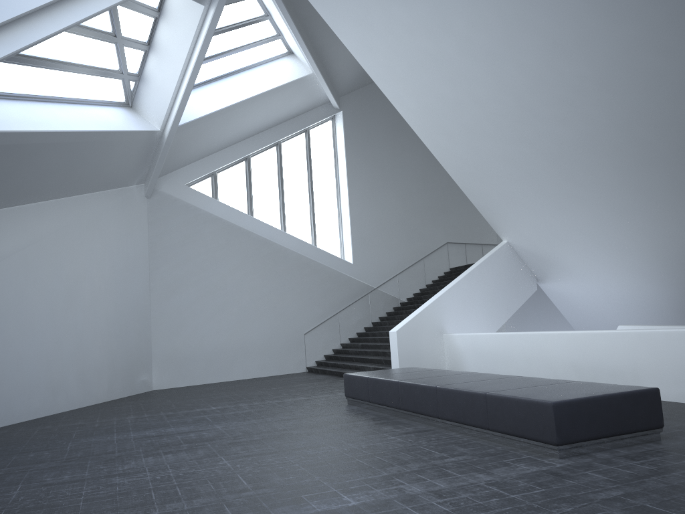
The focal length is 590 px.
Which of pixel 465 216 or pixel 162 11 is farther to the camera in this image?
pixel 465 216

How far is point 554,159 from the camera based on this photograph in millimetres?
12398

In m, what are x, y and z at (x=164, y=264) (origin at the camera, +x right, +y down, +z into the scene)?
(-5.26, 0.23, 17.57)

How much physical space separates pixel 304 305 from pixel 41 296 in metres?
9.31

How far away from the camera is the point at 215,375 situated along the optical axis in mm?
18069

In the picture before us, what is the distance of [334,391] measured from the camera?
13.5 metres

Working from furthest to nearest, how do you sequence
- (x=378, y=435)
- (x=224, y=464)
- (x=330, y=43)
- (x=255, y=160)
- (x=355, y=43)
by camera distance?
(x=255, y=160) > (x=330, y=43) > (x=355, y=43) > (x=378, y=435) > (x=224, y=464)

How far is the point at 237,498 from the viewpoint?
5.31 metres

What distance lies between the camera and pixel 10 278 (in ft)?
38.6

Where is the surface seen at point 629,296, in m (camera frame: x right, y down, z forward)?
(7.62, 1.04, 15.77)

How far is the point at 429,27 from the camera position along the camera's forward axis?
1127 centimetres

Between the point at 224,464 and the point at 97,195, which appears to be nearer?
the point at 224,464

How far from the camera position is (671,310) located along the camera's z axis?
1482cm

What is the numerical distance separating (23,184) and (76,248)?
2.29m

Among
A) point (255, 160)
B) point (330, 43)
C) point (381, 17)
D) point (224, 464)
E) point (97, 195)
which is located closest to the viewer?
point (224, 464)

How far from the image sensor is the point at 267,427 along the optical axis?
912cm

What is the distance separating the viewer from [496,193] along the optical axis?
1577 cm

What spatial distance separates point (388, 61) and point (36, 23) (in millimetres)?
7272

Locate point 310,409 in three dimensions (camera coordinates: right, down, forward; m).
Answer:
(-0.58, 2.77, 10.81)

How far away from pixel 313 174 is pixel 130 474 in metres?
16.5

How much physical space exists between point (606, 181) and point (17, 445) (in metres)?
11.4

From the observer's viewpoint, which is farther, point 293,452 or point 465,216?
point 465,216

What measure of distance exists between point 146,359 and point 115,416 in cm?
517
